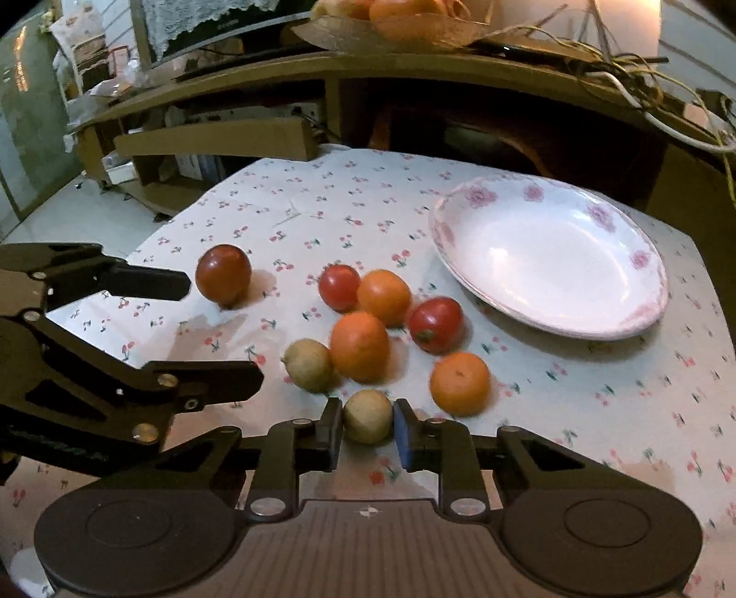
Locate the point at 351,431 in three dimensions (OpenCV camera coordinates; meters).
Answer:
(-0.009, 0.047, 0.143)

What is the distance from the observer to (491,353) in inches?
7.62

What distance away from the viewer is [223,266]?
0.22m

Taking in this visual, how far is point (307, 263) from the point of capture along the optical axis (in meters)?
0.26

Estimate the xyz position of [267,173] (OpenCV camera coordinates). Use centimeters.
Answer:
(-13.1, -18.9, 38.6)

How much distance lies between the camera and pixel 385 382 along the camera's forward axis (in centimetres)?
18.8

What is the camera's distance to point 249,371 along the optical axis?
0.13m

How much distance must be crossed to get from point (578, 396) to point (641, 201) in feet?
1.01

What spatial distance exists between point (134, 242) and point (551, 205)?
1.04 metres

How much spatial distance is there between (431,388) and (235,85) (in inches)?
18.92

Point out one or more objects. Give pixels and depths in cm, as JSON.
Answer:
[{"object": "small brown kiwi", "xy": [368, 416], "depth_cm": 13.9}]

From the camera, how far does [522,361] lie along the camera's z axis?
186 mm

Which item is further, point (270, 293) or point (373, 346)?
point (270, 293)

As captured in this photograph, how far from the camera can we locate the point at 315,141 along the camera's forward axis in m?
0.40

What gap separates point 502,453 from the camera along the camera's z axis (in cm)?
8.0

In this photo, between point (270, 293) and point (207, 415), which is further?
point (270, 293)

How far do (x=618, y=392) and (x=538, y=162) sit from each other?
0.30 metres

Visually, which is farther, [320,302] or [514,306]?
[320,302]
